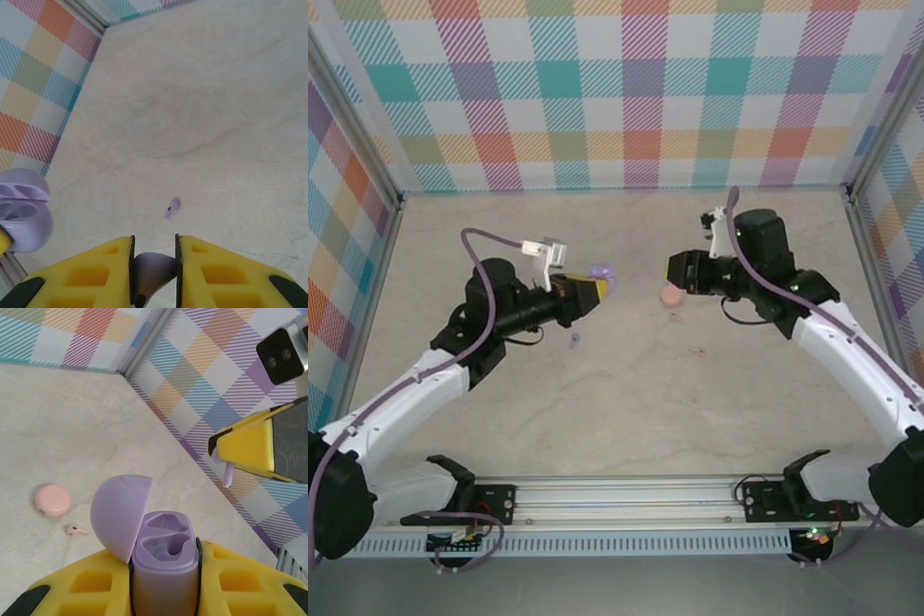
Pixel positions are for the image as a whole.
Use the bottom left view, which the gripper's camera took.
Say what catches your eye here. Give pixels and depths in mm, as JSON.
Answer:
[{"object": "purple charging case", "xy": [165, 565], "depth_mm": 68}, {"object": "pink earbud", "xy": [76, 530], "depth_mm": 358}]

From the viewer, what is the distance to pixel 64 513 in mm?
369

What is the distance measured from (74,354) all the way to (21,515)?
1.578 feet

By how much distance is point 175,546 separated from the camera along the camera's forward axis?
0.082m

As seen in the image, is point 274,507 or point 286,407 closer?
point 286,407

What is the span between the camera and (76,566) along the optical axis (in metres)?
0.071

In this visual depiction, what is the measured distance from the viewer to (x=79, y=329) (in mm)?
614

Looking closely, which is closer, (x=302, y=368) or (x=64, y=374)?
(x=302, y=368)

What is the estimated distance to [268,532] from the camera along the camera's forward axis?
2.393ft

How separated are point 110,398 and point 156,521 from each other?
0.622m

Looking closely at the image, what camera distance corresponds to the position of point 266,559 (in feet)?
2.036

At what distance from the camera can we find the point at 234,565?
0.069 metres

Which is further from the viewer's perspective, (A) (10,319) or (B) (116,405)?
(B) (116,405)

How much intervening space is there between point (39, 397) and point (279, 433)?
1.586ft

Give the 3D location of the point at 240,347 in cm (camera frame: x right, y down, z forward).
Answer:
(23.3, -31.0, 66.9)

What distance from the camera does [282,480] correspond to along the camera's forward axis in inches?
7.62

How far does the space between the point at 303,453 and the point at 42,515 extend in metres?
0.332

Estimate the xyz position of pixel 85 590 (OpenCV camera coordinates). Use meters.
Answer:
(-0.019, 0.035, 0.069)
